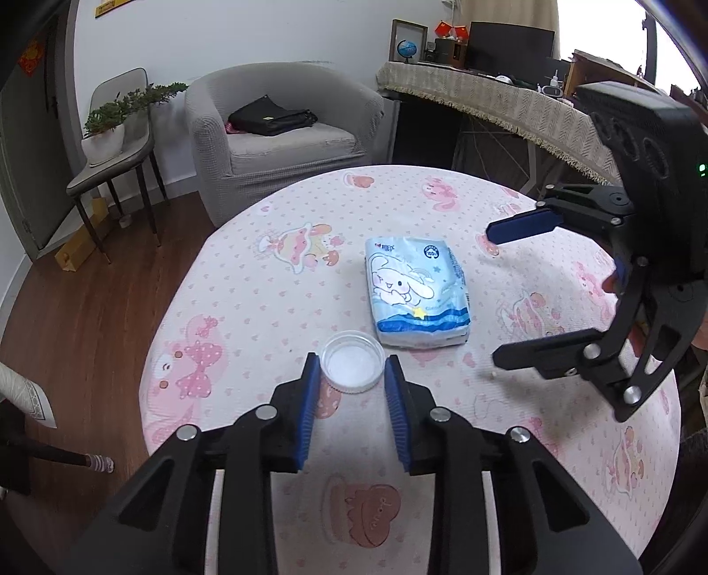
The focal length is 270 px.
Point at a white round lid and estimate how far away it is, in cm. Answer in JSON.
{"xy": [353, 367], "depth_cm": 12.9}
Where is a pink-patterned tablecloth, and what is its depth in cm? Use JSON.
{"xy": [275, 310], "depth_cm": 15.2}
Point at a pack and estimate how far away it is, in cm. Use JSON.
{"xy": [416, 292], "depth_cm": 15.0}
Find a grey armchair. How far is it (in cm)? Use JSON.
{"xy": [302, 150], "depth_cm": 82.2}
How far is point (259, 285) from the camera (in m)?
0.164
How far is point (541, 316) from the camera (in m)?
0.164
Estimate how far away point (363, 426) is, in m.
0.112
